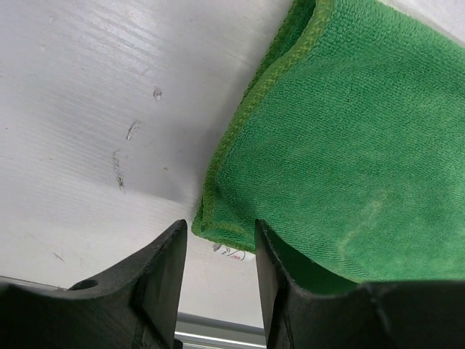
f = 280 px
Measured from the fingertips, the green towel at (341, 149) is 73 millimeters away.
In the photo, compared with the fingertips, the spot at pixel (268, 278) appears lower.
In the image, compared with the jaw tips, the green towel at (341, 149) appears higher.
